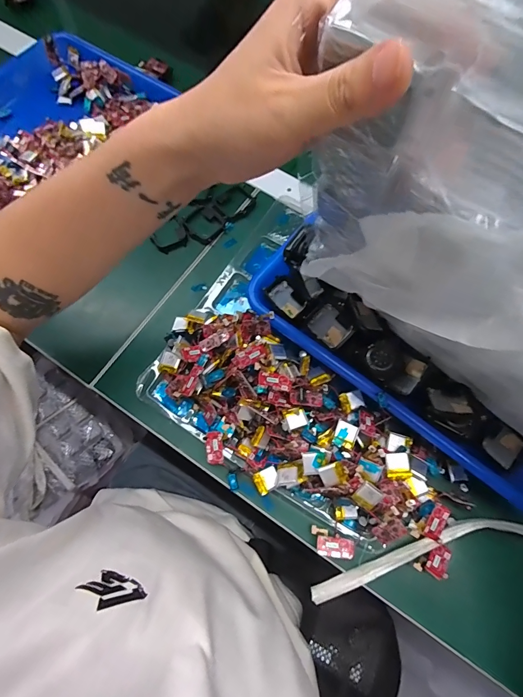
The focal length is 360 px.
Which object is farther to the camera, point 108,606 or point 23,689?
point 108,606

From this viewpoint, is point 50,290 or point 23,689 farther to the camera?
point 50,290

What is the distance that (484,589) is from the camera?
32.3cm

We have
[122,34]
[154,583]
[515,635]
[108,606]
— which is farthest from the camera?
[122,34]

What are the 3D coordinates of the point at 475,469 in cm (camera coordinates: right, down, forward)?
(18.9, 10.6, 31.9)

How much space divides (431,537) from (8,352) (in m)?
0.354

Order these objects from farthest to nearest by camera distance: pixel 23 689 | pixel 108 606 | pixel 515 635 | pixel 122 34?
pixel 122 34 > pixel 515 635 > pixel 108 606 > pixel 23 689

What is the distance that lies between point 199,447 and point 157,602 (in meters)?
0.134

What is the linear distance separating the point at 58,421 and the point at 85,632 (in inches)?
31.65

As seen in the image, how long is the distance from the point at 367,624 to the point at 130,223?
0.454 meters

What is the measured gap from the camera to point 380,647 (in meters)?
0.379

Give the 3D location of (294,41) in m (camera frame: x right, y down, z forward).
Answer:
(0.013, -0.122, 0.143)

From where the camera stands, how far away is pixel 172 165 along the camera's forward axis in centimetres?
18.1

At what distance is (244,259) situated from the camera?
395 millimetres

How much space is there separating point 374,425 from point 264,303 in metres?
0.151

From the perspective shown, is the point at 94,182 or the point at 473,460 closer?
the point at 94,182

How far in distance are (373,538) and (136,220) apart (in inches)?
12.04

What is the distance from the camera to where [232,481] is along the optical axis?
32.5 centimetres

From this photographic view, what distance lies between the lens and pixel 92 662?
0.164 m

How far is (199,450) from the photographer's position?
33.0 cm

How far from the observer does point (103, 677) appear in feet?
0.532

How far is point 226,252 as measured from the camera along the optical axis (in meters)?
0.408

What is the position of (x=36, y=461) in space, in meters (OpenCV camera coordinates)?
(-0.521, 0.263, 0.838)
